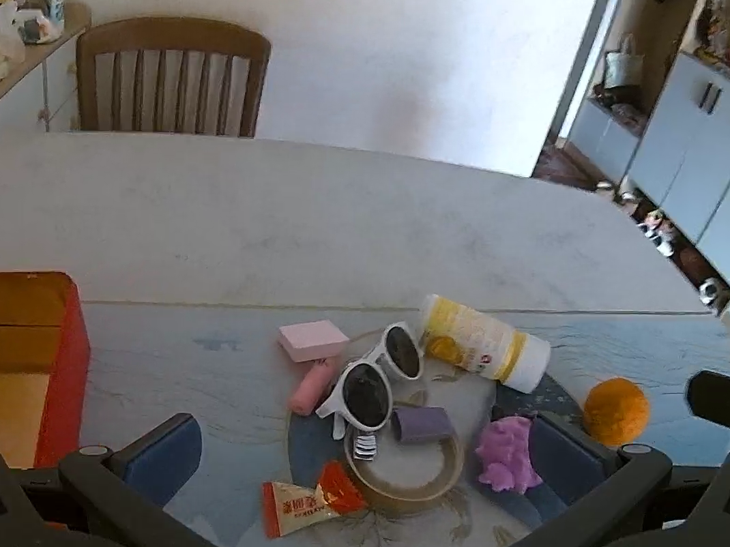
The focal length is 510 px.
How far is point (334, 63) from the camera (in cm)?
118.0
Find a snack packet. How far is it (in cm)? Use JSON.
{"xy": [289, 507], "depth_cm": 27.3}
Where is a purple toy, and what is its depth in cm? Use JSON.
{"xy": [505, 439], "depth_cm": 30.5}
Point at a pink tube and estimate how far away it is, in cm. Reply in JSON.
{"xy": [312, 384], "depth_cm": 34.5}
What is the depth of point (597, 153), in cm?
276.3
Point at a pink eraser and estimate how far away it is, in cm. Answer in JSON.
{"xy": [312, 341], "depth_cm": 36.4}
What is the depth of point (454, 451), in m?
0.317
